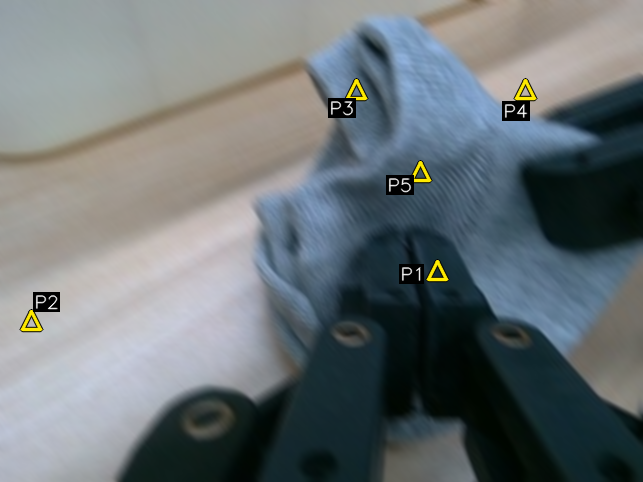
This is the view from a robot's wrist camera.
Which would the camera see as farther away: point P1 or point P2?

point P2

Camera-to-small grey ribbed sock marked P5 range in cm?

8.6

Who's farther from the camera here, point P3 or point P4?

point P4

